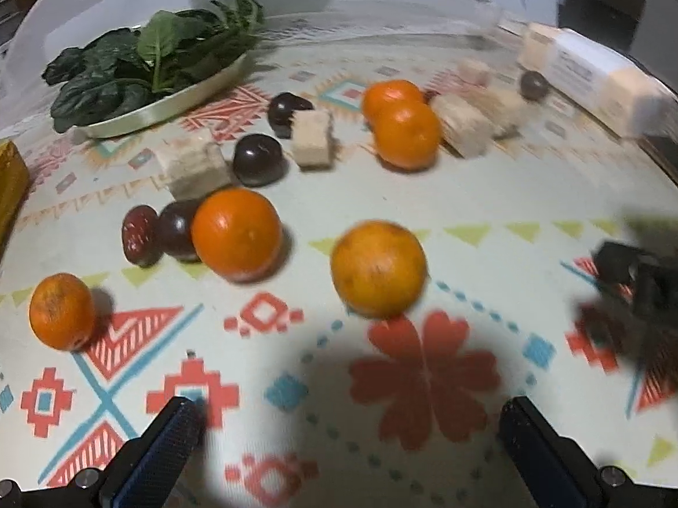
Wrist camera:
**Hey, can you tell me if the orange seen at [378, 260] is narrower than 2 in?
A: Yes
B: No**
A

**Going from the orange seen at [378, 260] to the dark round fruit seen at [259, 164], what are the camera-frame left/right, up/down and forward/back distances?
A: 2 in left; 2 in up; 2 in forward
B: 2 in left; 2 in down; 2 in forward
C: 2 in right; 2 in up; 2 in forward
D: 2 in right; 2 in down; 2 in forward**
A

